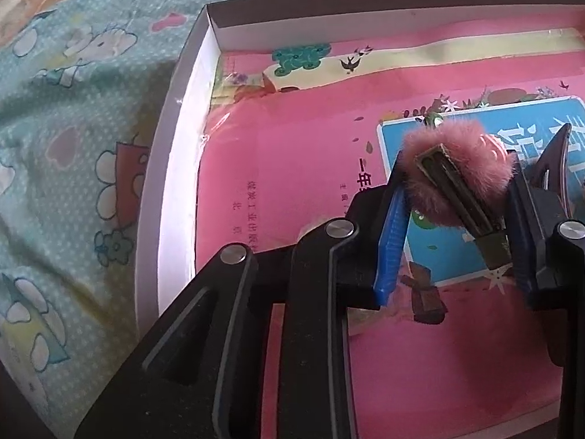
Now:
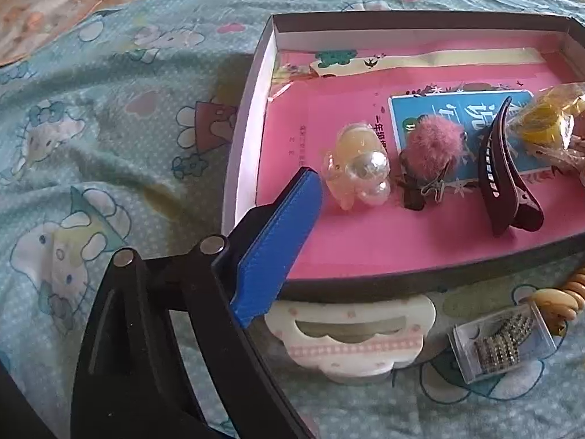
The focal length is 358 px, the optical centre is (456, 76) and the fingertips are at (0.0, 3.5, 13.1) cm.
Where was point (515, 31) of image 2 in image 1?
[548, 6]
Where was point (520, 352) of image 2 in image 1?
out of view
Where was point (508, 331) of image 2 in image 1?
out of view
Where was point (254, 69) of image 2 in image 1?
[177, 85]
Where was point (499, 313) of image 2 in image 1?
out of view
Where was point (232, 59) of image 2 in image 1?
[161, 71]
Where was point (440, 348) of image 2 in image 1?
out of view
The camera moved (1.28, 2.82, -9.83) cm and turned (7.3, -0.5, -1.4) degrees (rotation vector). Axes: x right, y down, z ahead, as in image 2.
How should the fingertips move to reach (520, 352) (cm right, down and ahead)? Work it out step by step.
In image 1: out of view, so can't triangulate
Depth: about 12.5 cm
Right of the camera: about 2.9 cm
Down from the camera: about 12.6 cm
Offset = (right, down, depth) - fingertips = (2.9, 12.6, 12.5) - (0.0, 3.5, 13.1) = (2.9, 9.1, -0.6) cm
Between the fingers? no
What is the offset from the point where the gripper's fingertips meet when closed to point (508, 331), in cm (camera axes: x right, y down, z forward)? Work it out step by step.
In image 1: out of view, so can't triangulate
Depth: about 13.2 cm
Right of the camera: about 2.4 cm
Down from the camera: about 11.7 cm
Offset = (right, down, depth) - fingertips = (2.4, 11.7, 13.2) - (0.0, 3.5, 13.1) = (2.4, 8.2, 0.1) cm
Between the fingers? no
